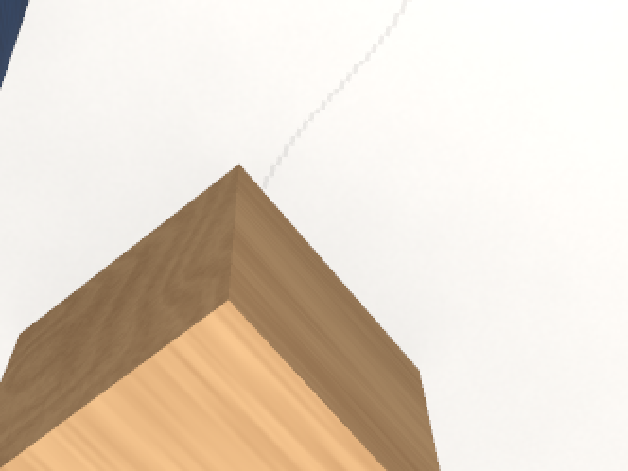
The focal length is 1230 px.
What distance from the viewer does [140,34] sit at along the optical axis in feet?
0.438

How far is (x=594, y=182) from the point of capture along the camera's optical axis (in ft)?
0.465

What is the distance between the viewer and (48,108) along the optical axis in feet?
0.448

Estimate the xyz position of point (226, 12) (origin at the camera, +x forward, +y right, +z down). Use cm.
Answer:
(13.3, -0.9, -2.4)

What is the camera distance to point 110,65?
13.5 centimetres

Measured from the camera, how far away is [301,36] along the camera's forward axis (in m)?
0.134

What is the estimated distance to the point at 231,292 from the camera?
11.0 cm

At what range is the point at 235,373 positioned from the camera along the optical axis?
0.111m

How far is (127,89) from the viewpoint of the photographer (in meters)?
0.136

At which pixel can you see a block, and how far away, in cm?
(210, 447), 11.4 cm
